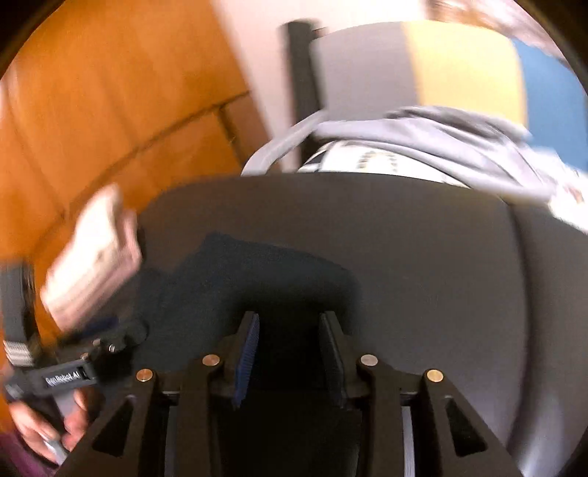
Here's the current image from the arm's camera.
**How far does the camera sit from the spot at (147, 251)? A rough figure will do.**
Approx. 388 millimetres

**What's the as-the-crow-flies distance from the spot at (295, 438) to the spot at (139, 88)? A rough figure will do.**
Approx. 1065 millimetres

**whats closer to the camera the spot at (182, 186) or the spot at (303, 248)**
The spot at (303, 248)

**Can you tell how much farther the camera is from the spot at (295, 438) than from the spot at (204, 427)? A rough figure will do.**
Approx. 74 millimetres

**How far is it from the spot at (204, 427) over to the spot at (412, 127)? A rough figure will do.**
Approx. 690 millimetres

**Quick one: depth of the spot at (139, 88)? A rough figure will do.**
Approx. 547 millimetres

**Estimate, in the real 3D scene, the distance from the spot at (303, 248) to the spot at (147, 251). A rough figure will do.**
Approx. 327 millimetres

